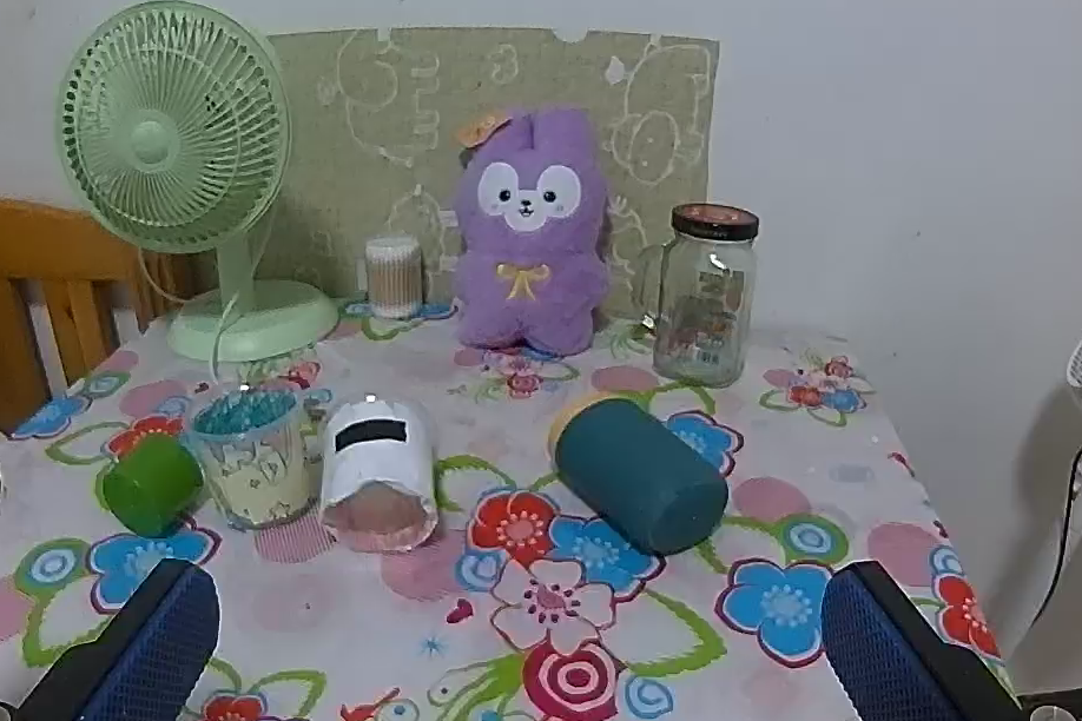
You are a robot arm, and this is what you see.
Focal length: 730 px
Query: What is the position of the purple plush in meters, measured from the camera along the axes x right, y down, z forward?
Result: [0.008, -0.093, 0.622]
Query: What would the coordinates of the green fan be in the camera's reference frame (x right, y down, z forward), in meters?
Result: [-0.266, -0.167, 0.506]
